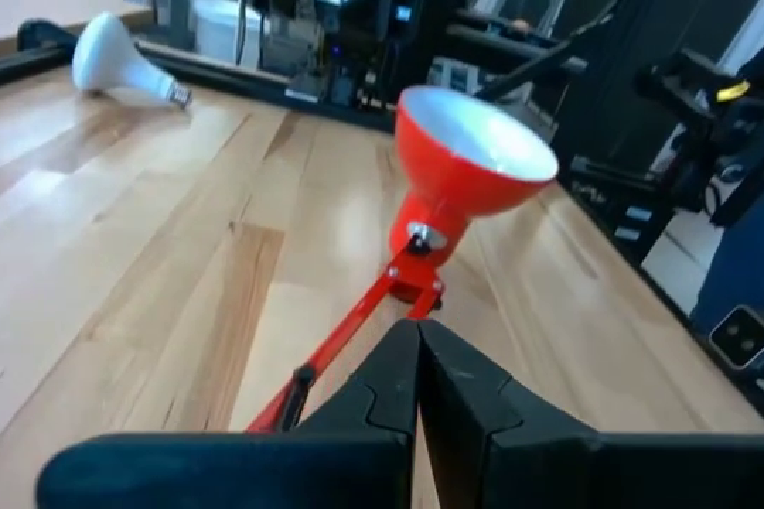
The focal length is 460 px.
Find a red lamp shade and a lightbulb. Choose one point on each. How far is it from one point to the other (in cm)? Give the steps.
Red lamp shade: pixel (483, 177), depth ≈ 28.7 cm
Lightbulb: pixel (112, 65), depth ≈ 53.1 cm
Gap across the image ≈ 41.4 cm
Depth gap = 53.1 − 28.7 = 24.4 cm
Total distance = √(gap across the image² + depth gap²) = √(41.4² + 24.4²) = 48.1 cm
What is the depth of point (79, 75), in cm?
52.0
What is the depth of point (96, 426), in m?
0.214
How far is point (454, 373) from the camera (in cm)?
7.5
